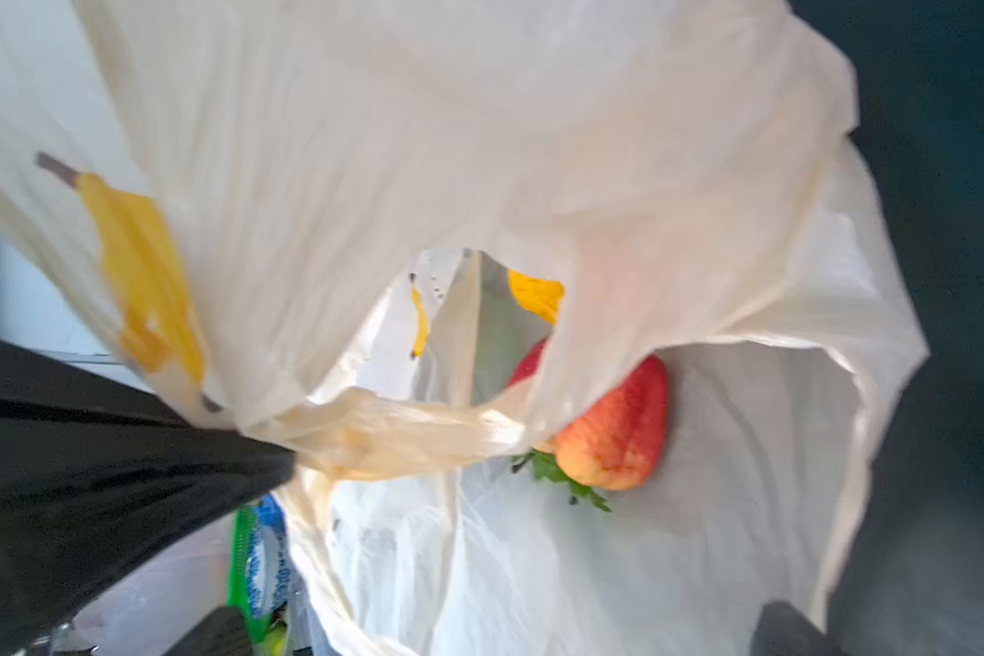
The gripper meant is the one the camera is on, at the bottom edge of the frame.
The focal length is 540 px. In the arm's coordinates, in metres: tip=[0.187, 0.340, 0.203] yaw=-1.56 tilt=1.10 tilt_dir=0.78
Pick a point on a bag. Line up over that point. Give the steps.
Bag: at (141, 102)
Going straight down, the gripper lands at: (892, 558)
Error right in the image ≈ -0.028 m
Error up in the image ≈ 0.092 m
Image right, in the arm's axes = (cos(yaw), sin(yaw)) = (cos(-1.56), sin(-1.56)) = (0.011, -1.000)
Image up, in the arm's axes = (-sin(yaw), cos(yaw)) = (1.000, 0.011)
Move = error right × image right + error up × image up = -0.028 × (0.011, -1.000) + 0.092 × (1.000, 0.011) = (0.092, 0.029) m
Goal = tip + move = (0.187, 0.340) + (0.092, 0.029) = (0.279, 0.369) m
Distance to move = √(0.092² + 0.029²) = 0.096 m
Lined up already (within 0.02 m)? 0.096 ≥ 0.02, so no
